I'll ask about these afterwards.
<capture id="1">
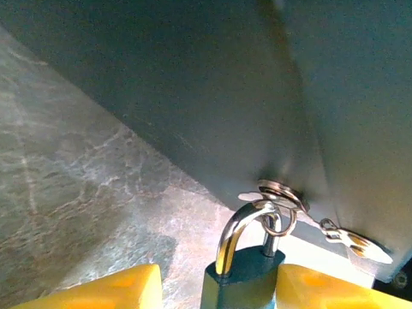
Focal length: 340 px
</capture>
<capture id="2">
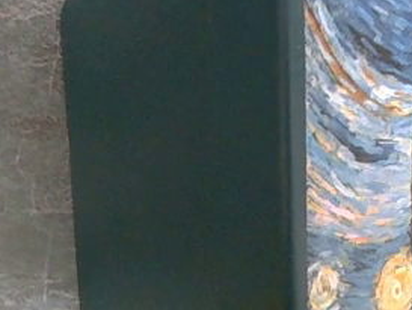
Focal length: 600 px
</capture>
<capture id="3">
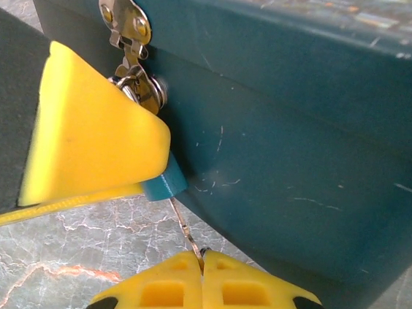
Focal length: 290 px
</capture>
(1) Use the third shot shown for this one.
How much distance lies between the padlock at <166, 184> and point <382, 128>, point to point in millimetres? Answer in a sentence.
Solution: The distance of the padlock at <166, 184> from point <382, 128> is about 60 mm.
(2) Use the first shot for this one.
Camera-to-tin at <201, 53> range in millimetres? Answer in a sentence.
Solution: The camera sees the tin at <201, 53> at a depth of 52 mm.
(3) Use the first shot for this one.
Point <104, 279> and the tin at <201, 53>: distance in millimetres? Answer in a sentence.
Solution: The estimated distance from the tin at <201, 53> to point <104, 279> is 58 mm.
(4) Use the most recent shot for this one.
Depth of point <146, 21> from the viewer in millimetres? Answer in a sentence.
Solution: The distance from the camera to point <146, 21> comes out to 68 mm.
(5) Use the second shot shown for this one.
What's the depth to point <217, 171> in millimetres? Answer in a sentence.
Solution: The camera is separated from point <217, 171> by 84 mm.
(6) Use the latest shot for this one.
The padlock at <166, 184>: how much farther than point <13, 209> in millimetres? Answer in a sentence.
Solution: The padlock at <166, 184> is more remote from the camera than point <13, 209> by 35 mm.
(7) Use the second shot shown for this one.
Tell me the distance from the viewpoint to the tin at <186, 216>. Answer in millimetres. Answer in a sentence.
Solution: The camera sees the tin at <186, 216> at a depth of 92 mm.
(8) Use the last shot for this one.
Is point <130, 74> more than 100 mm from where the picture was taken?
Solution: no
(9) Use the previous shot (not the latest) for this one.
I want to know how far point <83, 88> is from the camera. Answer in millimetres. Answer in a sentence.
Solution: Point <83, 88> lies at roughly 123 mm from the camera.
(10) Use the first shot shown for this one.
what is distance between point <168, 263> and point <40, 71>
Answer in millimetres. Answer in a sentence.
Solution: As the crow flies, point <168, 263> to point <40, 71> is 90 mm.
